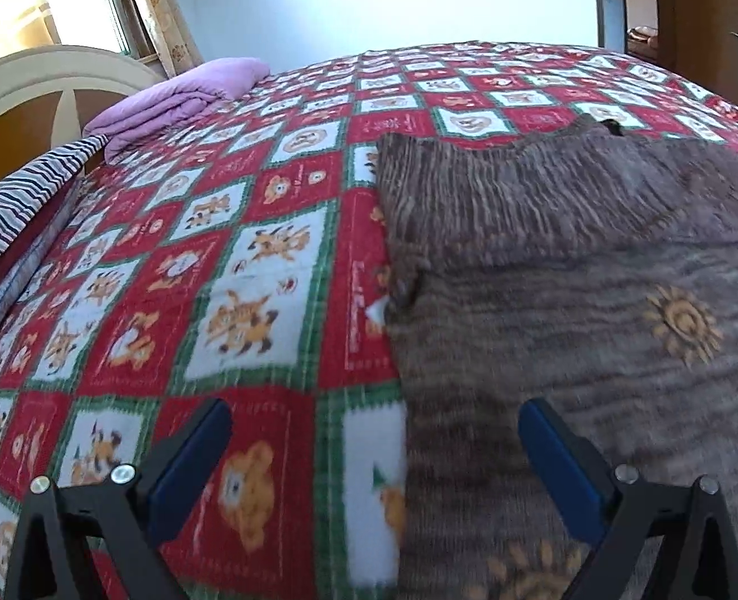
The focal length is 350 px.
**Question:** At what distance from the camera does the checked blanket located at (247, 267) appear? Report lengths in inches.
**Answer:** about 8.9 inches

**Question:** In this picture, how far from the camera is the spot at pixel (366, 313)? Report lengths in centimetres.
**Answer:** about 17.4 centimetres

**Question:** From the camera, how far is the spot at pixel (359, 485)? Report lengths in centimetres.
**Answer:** about 11.6 centimetres

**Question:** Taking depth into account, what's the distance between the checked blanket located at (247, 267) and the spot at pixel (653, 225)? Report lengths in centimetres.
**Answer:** about 28.1 centimetres

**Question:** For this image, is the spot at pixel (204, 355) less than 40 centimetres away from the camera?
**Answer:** yes

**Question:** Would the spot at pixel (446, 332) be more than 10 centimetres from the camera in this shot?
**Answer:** yes

